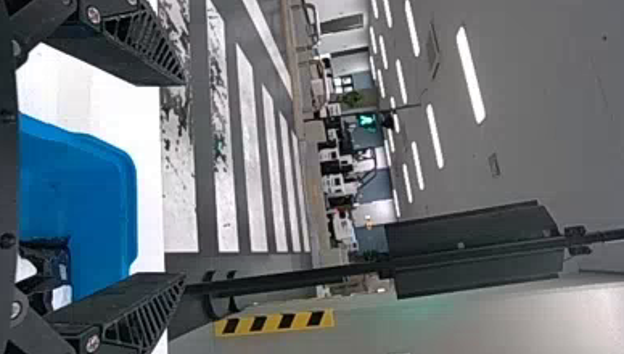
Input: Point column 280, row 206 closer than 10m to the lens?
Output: yes
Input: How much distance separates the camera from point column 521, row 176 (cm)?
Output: roughly 321.6cm
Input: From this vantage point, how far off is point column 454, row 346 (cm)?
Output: roughly 196.3cm
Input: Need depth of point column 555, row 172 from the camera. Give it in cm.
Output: roughly 272.6cm
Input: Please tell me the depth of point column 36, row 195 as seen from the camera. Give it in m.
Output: roughly 0.347m
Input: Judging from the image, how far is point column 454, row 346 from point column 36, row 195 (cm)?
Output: roughly 216.1cm
